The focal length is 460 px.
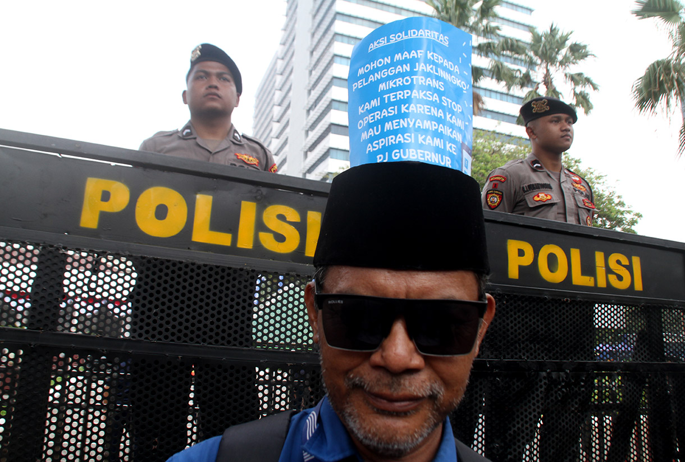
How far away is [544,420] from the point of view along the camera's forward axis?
1957 mm

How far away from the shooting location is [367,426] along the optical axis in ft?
3.57

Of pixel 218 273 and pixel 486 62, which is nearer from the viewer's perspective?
pixel 218 273

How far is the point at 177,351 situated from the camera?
1.51 metres

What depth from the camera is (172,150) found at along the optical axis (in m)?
2.65

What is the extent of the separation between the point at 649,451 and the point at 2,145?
2855 millimetres

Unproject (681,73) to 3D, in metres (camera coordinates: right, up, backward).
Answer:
(8.64, 4.01, -11.63)

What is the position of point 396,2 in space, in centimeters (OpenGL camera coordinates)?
(695, 2931, -5853)

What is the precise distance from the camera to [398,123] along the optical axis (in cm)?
189

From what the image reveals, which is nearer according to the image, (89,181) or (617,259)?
(89,181)

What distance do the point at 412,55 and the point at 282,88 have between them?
82125mm

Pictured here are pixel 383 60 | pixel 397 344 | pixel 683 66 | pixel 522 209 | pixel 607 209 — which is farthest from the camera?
pixel 607 209

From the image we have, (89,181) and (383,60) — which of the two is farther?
(383,60)

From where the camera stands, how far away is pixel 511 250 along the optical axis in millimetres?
2059

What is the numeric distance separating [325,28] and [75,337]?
60.4m

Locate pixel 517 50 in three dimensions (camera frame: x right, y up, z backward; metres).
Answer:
(6.74, 6.94, -17.52)

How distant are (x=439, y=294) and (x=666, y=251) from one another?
1892mm

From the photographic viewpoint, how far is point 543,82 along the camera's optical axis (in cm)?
1867

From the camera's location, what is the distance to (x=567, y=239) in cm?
218

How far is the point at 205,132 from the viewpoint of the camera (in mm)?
2871

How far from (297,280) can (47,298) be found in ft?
2.63

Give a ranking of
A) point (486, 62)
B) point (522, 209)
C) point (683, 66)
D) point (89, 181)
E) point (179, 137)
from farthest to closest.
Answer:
point (486, 62) → point (683, 66) → point (522, 209) → point (179, 137) → point (89, 181)

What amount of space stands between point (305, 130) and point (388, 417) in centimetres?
6016
